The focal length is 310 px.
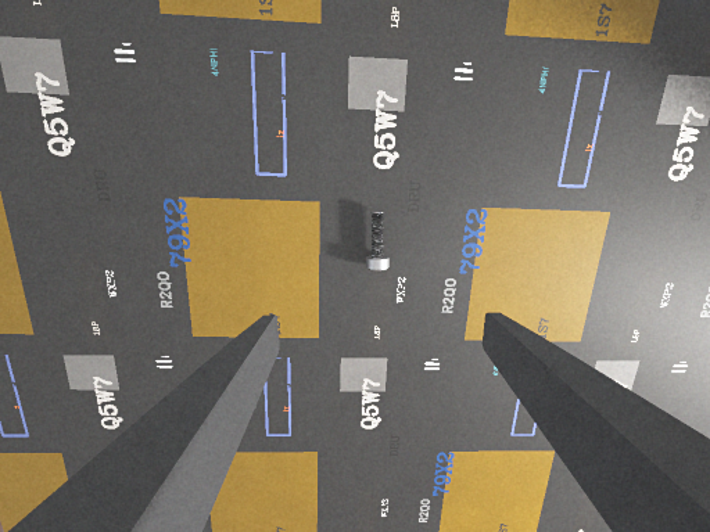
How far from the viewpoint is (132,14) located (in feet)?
0.56

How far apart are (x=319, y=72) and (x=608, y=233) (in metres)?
0.22

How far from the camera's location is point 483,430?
0.25m

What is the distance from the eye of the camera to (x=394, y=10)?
176 mm

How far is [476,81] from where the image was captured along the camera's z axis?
187 mm

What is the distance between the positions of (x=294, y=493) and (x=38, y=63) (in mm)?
345

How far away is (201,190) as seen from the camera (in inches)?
7.71

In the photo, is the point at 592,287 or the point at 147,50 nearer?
the point at 147,50

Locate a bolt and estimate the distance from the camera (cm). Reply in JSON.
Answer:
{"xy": [376, 256], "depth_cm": 20.0}

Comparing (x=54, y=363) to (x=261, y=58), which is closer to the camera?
(x=261, y=58)

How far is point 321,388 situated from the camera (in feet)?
0.77

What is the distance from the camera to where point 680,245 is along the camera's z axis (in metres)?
0.22

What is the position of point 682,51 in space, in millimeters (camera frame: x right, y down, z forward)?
(201, -131, 188)

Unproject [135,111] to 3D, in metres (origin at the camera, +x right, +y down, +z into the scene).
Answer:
(-0.132, -0.093, 0.183)

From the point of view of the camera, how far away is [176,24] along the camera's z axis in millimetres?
174

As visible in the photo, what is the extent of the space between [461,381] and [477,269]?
90mm

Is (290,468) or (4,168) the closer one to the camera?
(4,168)

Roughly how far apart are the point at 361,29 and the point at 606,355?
0.944 ft
